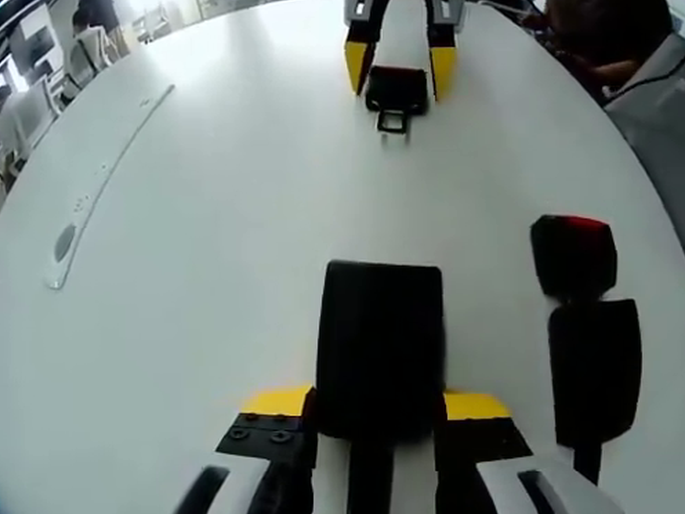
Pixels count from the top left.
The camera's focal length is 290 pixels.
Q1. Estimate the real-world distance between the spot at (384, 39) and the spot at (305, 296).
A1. 348 mm.

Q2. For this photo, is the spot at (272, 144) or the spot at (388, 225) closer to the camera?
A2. The spot at (388, 225).

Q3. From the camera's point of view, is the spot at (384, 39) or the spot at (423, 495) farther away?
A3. The spot at (384, 39).

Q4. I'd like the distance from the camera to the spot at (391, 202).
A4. 179 mm.

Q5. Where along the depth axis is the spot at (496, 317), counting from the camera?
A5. 140 mm.

